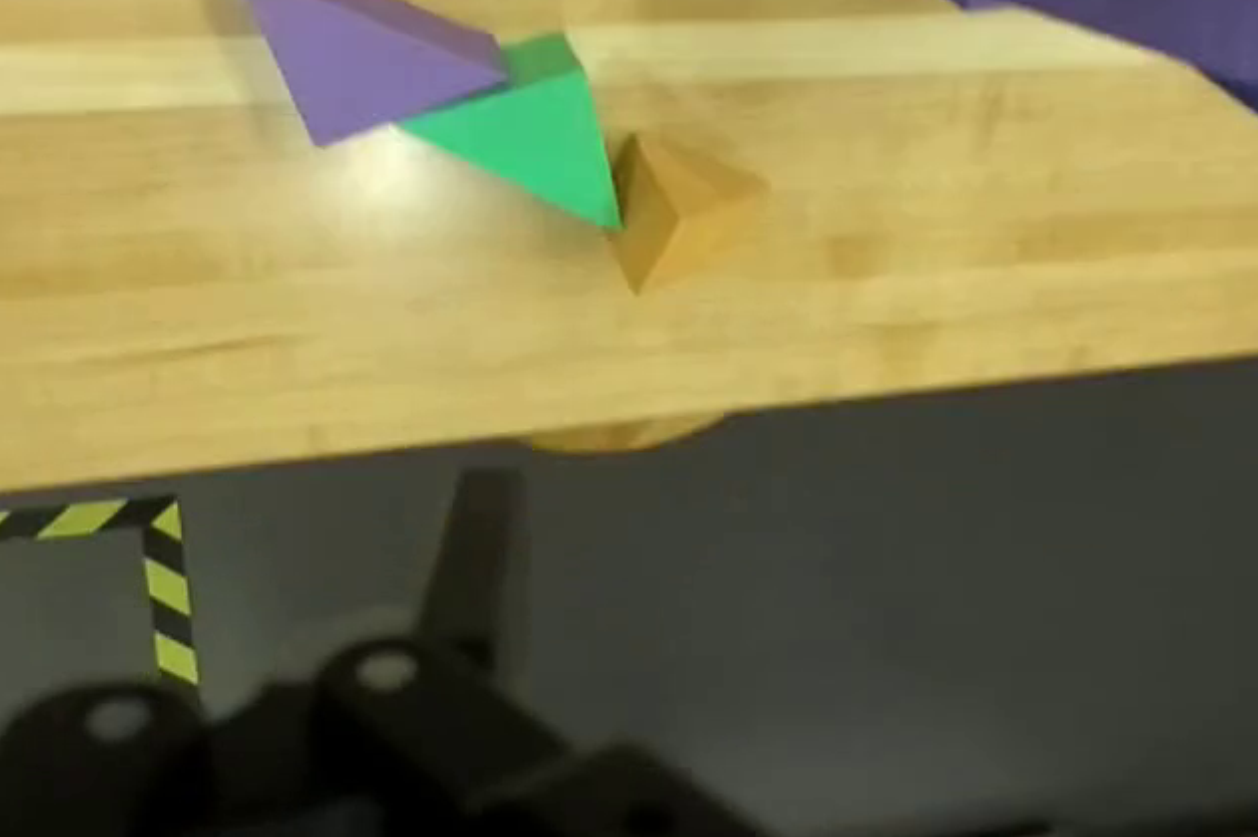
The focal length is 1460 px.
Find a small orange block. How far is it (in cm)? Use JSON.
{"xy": [690, 196], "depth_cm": 55.3}
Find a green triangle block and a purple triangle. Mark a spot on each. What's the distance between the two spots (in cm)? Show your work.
Green triangle block: at (523, 132), depth ~ 53.3 cm
Purple triangle: at (381, 62), depth ~ 50.4 cm
Gap across the image ~ 5.0 cm
Depth gap = 53.3 - 50.4 = 2.9 cm
Distance = sqrt(gap across the image**2 + depth gap**2) = sqrt(5.0**2 + 2.9**2) = 5.8 cm
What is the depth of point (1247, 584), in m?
2.424
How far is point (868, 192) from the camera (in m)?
0.639
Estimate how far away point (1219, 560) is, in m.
2.365
